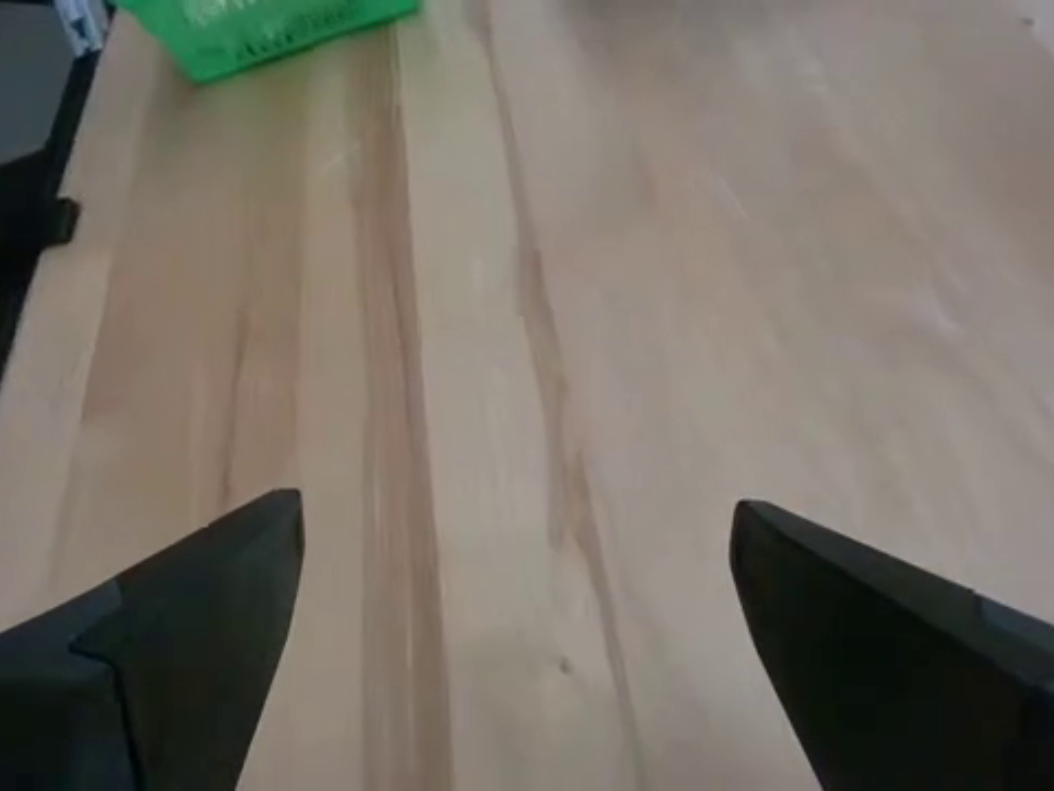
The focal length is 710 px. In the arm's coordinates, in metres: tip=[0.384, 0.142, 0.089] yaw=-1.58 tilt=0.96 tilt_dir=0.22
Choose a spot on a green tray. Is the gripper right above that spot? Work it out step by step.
Green tray: at (222, 34)
Where the gripper would land: (610, 656)
Error right in the picture ≈ -0.151 m
Error up in the picture ≈ 0.296 m
Picture right, in the arm's axes = (cos(yaw), sin(yaw)) = (cos(-1.58), sin(-1.58)) = (-0.009, -1.000)
Picture up, in the arm's axes = (-sin(yaw), cos(yaw)) = (1.000, -0.009)
Move = error right * picture right + error up * picture up = -0.151 * (-0.009, -1.000) + 0.296 * (1.000, -0.009) = (0.297, 0.148) m
Goal = tip + move = (0.384, 0.142) + (0.297, 0.148) = (0.681, 0.290) m
Length of the move = sqrt(0.297^2 + 0.148^2) = 0.332 m
Lined up (within 0.02 m)? 0.332 >= 0.02, so no
